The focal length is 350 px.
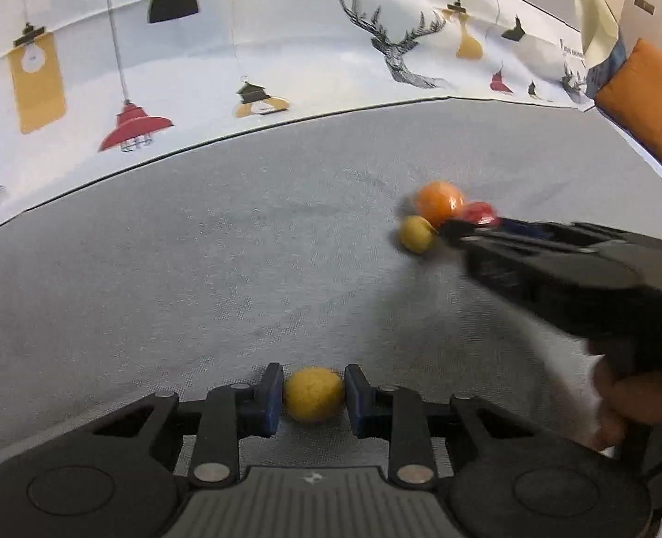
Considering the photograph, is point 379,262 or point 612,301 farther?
point 379,262

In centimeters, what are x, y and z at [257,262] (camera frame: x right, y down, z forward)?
(-4.5, -0.4, 20.9)

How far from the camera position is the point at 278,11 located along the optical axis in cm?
32.5

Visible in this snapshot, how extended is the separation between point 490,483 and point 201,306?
0.170 metres

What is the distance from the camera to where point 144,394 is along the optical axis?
146 millimetres

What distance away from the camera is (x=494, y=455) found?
60mm

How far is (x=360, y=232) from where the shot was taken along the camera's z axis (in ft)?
0.774

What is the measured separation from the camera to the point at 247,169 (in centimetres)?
27.0

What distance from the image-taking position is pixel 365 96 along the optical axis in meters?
0.384

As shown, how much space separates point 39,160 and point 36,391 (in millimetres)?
260

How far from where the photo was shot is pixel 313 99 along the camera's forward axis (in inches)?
14.18

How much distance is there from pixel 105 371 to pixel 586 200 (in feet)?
1.552

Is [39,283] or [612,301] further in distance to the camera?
[39,283]

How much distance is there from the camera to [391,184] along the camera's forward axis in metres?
0.274

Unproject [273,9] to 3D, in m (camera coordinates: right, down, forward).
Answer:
(-0.063, -0.309, 0.320)

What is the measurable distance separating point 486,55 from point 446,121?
0.939 feet

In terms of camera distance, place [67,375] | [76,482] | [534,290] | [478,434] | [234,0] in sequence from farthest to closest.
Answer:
[234,0] → [67,375] → [534,290] → [478,434] → [76,482]

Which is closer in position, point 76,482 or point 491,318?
point 76,482

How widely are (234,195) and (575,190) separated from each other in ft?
1.221

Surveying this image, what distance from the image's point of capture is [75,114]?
26.7cm

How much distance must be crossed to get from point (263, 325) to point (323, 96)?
0.972ft

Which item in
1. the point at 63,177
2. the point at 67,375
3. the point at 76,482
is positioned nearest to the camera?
the point at 76,482

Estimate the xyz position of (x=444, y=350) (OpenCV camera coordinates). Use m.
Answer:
(0.065, 0.045, 0.185)
